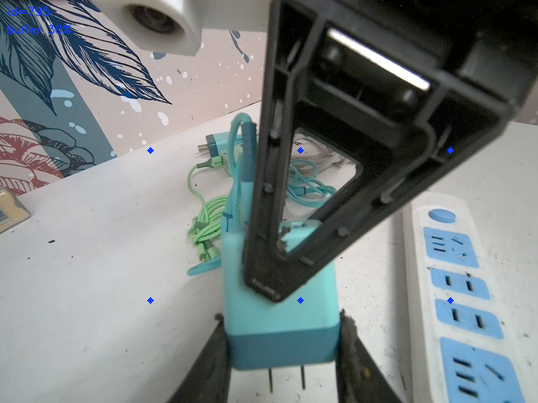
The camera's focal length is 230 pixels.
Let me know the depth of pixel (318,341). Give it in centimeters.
8.0
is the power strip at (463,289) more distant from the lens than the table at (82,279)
nope
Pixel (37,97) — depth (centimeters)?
37.4
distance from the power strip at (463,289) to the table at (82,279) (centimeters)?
32.2
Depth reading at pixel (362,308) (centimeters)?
17.7
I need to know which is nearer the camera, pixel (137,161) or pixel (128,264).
pixel (128,264)
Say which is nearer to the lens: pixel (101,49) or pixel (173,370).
pixel (173,370)
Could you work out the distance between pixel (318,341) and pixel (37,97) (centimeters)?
52.0
